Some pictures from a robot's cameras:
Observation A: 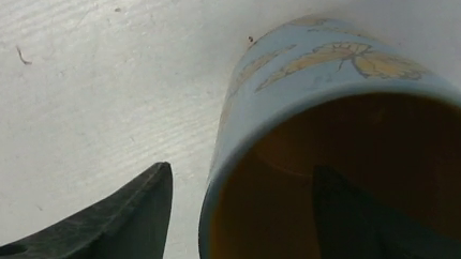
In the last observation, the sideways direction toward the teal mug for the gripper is right.
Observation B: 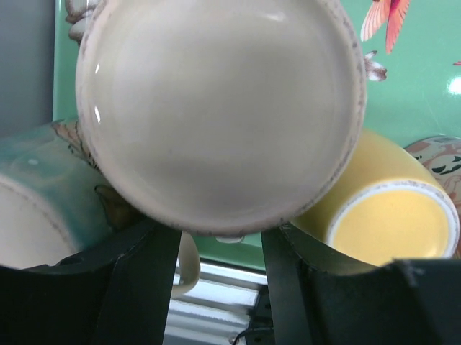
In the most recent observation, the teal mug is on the left.
